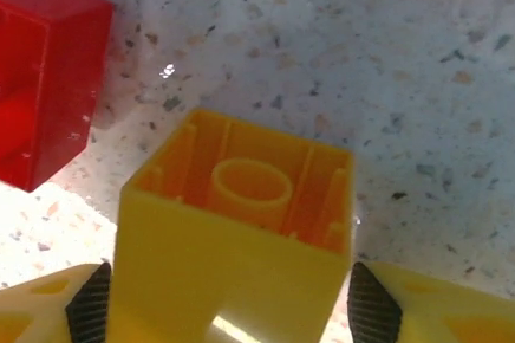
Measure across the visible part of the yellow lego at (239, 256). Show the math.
True size ≈ 3.2 cm
Edges: (117, 243), (348, 269)
Size in the image = √((348 - 117)² + (269 - 243)²) = 232 px
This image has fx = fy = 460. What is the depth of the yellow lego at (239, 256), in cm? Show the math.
Depth = focal length · true size / size in the image = 460 · 3.2 / 232 = 6.3 cm
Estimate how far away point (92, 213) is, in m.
0.108
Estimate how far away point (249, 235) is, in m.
0.060
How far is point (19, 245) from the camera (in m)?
0.119
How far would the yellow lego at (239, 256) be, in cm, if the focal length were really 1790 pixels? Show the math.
Depth = focal length · true size / size in the image = 1790 · 3.2 / 232 = 24.7 cm
